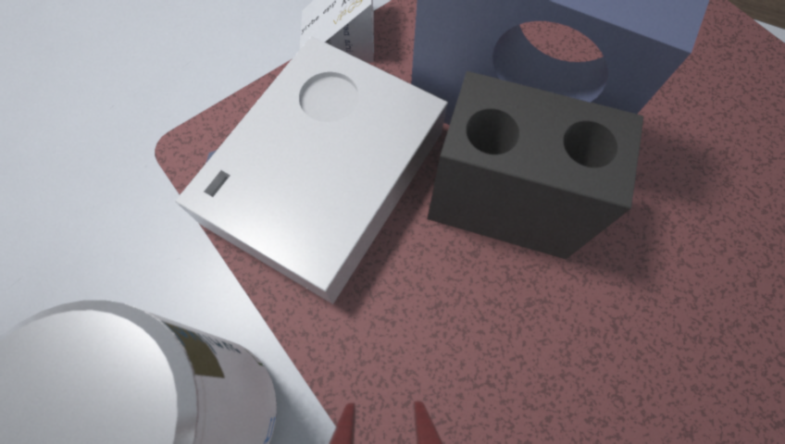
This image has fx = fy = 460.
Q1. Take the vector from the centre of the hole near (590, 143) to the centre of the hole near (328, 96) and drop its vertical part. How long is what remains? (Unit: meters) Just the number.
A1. 0.133

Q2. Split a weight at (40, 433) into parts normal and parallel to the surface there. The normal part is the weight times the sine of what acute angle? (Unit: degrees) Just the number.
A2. 90

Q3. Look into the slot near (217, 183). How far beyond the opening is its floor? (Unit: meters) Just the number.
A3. 0.008

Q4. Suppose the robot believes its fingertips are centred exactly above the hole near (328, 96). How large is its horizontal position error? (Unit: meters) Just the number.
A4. 0.165

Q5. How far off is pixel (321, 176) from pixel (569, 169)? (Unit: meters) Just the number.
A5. 0.121

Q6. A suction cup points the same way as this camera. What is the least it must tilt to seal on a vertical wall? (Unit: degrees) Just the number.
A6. 69

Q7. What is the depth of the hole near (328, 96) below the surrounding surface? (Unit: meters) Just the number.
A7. 0.005

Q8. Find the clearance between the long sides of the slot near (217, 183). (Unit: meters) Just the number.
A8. 0.006

